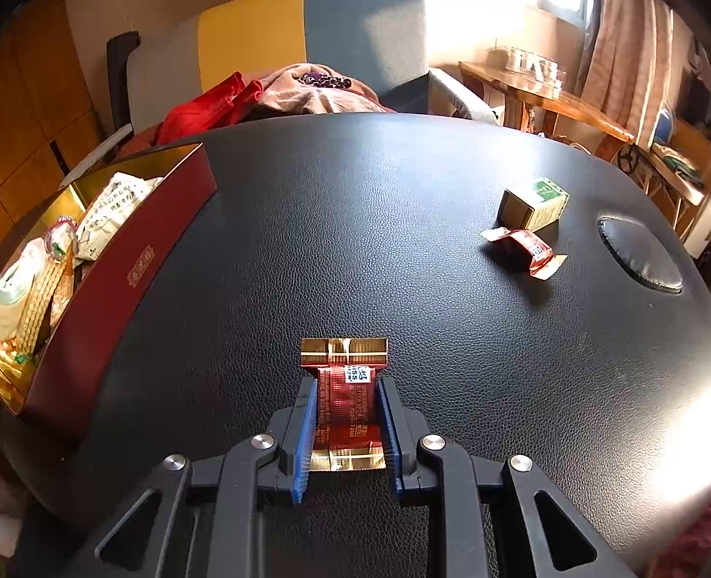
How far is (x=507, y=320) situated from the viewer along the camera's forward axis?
162 millimetres

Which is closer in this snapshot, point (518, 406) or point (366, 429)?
point (366, 429)

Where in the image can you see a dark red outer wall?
[123,280]

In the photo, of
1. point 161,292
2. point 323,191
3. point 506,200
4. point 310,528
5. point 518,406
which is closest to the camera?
point 310,528

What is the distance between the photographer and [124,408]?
12.7 cm

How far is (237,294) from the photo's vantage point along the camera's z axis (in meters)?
0.179

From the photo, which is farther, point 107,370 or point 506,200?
point 506,200

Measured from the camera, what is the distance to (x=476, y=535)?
0.040m

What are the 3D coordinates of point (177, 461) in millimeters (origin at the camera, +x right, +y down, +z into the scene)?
(-48, 46, 58)

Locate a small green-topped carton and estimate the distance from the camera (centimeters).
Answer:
(532,204), 18.9 centimeters

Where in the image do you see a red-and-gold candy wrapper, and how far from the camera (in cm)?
(345, 390), 10.5 cm

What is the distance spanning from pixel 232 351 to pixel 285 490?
0.110m

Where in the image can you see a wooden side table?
(551, 99)

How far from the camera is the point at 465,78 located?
2.917 ft

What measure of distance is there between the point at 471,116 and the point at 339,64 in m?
0.516

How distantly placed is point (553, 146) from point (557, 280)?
0.332 m

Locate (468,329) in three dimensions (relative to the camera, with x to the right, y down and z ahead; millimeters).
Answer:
(65, 23, 159)

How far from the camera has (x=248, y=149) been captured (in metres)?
0.327

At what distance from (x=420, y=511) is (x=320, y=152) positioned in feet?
1.077

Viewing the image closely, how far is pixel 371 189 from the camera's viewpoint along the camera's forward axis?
0.813 ft

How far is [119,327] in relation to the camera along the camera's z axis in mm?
153
